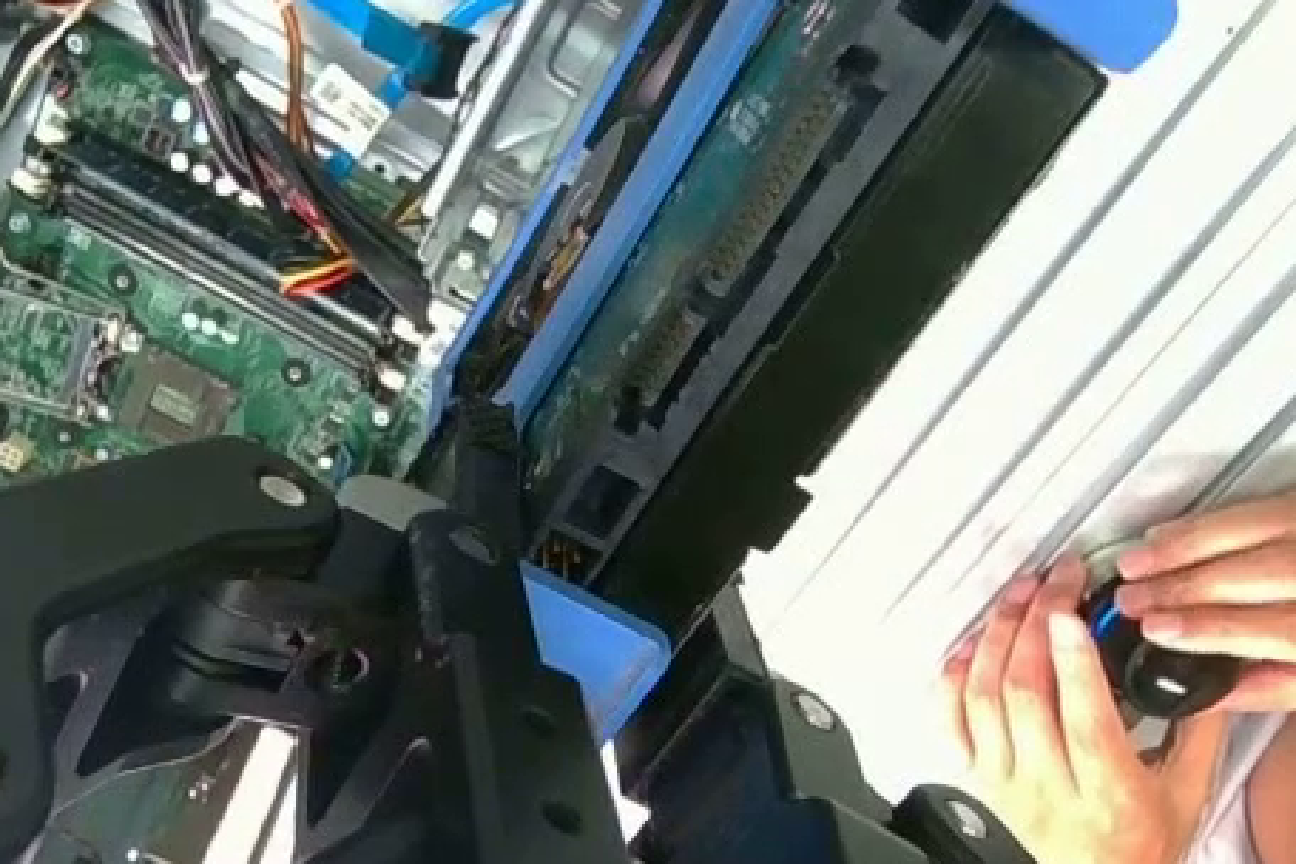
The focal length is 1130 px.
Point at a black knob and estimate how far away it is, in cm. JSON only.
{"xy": [1166, 683], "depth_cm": 45.2}
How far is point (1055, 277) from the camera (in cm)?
43.1
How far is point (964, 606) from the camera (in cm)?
50.2
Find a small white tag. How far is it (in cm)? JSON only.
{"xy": [345, 100], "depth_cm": 36.5}
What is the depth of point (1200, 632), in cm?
42.9
